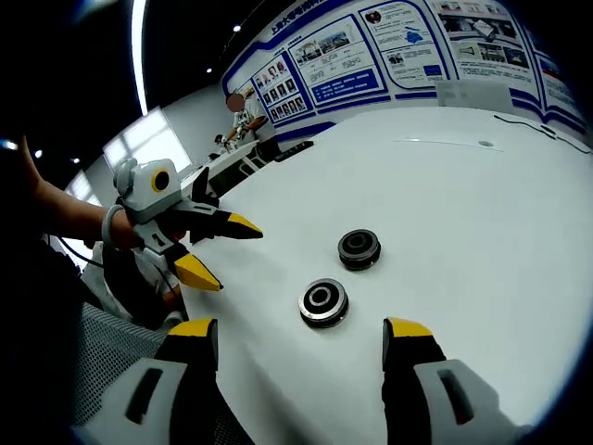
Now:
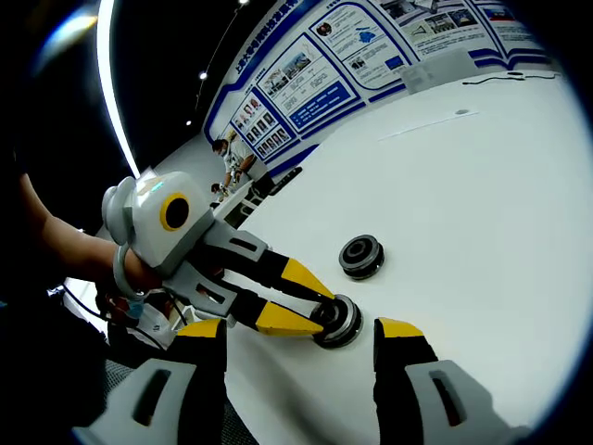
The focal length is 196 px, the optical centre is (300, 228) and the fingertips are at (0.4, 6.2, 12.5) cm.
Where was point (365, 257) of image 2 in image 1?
[364, 251]
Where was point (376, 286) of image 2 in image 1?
[370, 279]
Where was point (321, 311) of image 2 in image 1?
[312, 291]
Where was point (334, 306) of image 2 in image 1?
[327, 290]
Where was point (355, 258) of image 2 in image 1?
[354, 249]
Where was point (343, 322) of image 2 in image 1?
[332, 306]
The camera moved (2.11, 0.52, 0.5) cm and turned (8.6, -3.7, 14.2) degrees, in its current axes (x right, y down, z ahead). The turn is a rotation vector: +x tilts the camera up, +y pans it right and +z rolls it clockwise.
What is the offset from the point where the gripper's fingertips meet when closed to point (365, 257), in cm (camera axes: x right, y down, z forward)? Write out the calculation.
In image 1: (364, 251)
Lens distortion: small
Corrected for the turn = (364, 251) rotated by (-8.6, 3.7, -14.2) degrees = (388, 263)
Parallax in x = 388 − 365 = 23 px
Pixels from centre = 388 − 300 = 88 px
Depth = (focal length × move right − pixels from centre × move ahead) / parallax = (196 × 2.11 − 88 × 0.5) / 23 = (413.56 − 44) / 23 = 369.56 / 23 = 16.1 cm
Right of the camera ≈ 5.6 cm
Down from the camera ≈ 2.4 cm
From the fingertips = (right, down, depth) − fingertips = (5.6, 2.4, 16.1) − (0.4, 6.2, 12.5) = (5.2, -3.8, 3.6) cm
Between the fingers? no
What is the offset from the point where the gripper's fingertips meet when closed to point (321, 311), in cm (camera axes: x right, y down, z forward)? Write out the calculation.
In image 1: (312, 291)
Lens distortion: small
Corrected for the turn = (312, 291) rotated by (-8.6, 3.7, -14.2) degrees = (346, 319)
Parallax in x = 346 − 321 = 25 px
Pixels from centre = 346 − 300 = 46 px
Depth = (focal length × move right − pixels from centre × move ahead) / parallax = (196 × 2.11 − 46 × 0.5) / 25 = (413.56 − 23) / 25 = 390.56 / 25 = 15.6 cm
Right of the camera ≈ 1.8 cm
Down from the camera ≈ 7.0 cm
From the fingertips = (right, down, depth) − fingertips = (1.8, 7.0, 15.6) − (0.4, 6.2, 12.5) = (1.4, 0.8, 3.1) cm
Between the fingers? no
